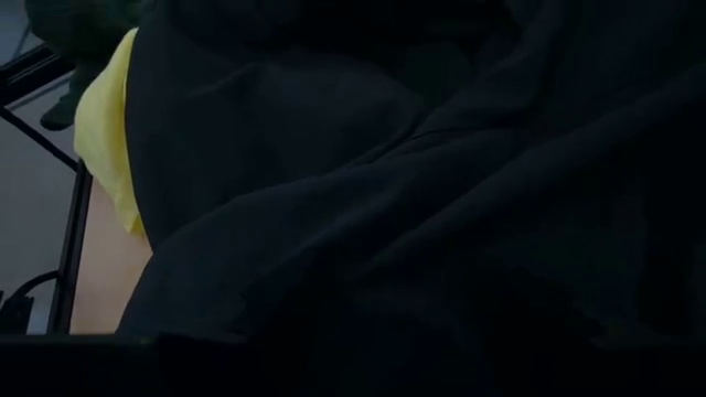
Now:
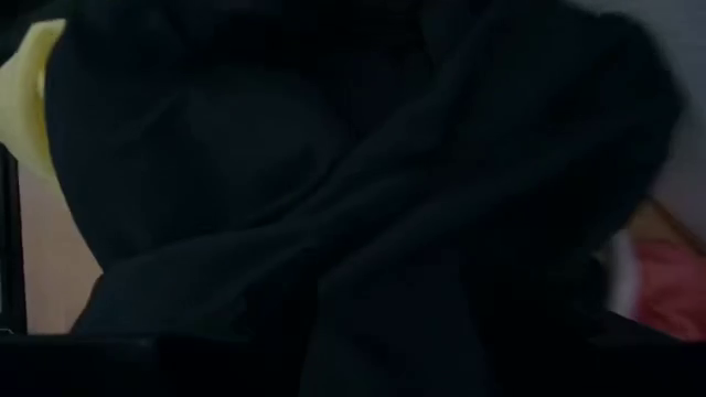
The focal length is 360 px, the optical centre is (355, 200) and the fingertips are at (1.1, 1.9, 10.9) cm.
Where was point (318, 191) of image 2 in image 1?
[402, 142]
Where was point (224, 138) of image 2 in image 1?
[296, 100]
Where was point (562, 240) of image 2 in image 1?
out of view
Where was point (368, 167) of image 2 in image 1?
[458, 119]
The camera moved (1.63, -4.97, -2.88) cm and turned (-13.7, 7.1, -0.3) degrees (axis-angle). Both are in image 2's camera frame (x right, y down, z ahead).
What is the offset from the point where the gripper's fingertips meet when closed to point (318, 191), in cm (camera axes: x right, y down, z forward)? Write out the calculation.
Same point in image 1: (402, 142)
Lens distortion: small
Corrected for the turn = (402, 142) rotated by (13.7, -7.1, 0.3) degrees = (359, 49)
Shift in y = 49 - 191 = -142 px
Pixels from centre = 49 - 200 = -151 px
Depth = (focal length * move down - pixels from centre * move ahead) / shift = (360 * (-4.97) - (-151) * (-2.88)) / (-142) = (-1789.2 - 434.88) / (-142) = -2224.08 / (-142) = 15.7 cm
Right of the camera = (x - centre x) * depth / focal length = (318 - 355) * 15.7 / 360 = -1.6 cm
Down from the camera = (y - centre y) * depth / focal length = (191 - 200) * 15.7 / 360 = -0.4 cm
From the fingertips = (right, down, depth) - fingertips = (-1.6, -0.4, 15.7) - (1.1, 1.9, 10.9) = (-2.7, -2.3, 4.8) cm
Would closing now pinch that exact spot? no
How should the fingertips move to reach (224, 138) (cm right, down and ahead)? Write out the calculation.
Same point in image 1: (296, 100)
Lens distortion: small
Corrected for the turn = (296, 100) rotated by (13.7, -7.1, 0.3) degrees = (241, -7)
Shift in y = -7 - 138 = -145 px
Pixels from centre = -7 - 200 = -207 px
Depth = (focal length * move down - pixels from centre * move ahead) / shift = (360 * (-4.97) - (-207) * (-2.88)) / (-145) = (-1789.2 - 596.16) / (-145) = -2385.36 / (-145) = 16.5 cm
Right of the camera = (x - centre x) * depth / focal length = (224 - 355) * 16.5 / 360 = -6.0 cm
Down from the camera = (y - centre y) * depth / focal length = (138 - 200) * 16.5 / 360 = -2.8 cm
From the fingertips = (right, down, depth) - fingertips = (-6.0, -2.8, 16.5) - (1.1, 1.9, 10.9) = (-7.1, -4.7, 5.6) cm
Would closing now pinch that exact spot? no
